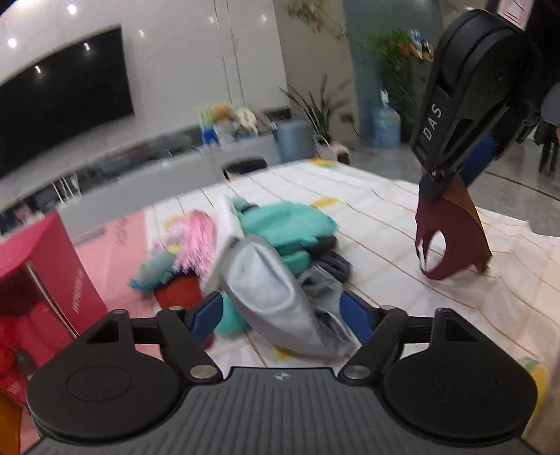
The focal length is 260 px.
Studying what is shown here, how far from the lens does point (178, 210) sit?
0.41 m

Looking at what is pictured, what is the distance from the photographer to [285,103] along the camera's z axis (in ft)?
6.20

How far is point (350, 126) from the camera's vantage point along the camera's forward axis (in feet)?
7.47

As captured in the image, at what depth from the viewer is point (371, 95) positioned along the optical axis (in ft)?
7.29

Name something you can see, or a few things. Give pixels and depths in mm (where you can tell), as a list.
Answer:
- red lid (39,266)
- grey pouch (277,298): 145 mm
- maroon cloth (452,238): 161 mm

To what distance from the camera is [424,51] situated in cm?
210.3

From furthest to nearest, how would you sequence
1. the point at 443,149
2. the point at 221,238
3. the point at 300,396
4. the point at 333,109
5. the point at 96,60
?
the point at 333,109
the point at 96,60
the point at 221,238
the point at 443,149
the point at 300,396

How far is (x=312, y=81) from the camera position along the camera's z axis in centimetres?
191.3

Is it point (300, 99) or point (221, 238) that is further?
point (300, 99)

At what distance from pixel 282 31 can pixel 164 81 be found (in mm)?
1009

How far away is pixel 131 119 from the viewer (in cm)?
140.5

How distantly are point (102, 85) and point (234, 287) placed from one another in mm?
1743

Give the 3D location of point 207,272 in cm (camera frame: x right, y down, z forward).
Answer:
(-6.2, 3.2, 21.2)

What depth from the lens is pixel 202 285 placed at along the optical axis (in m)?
0.21

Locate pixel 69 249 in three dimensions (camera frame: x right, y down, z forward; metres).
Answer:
(-0.185, 0.014, 0.173)

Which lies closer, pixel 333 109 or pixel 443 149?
pixel 443 149

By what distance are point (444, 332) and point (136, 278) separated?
0.24m

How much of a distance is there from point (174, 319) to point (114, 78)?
1.77 metres
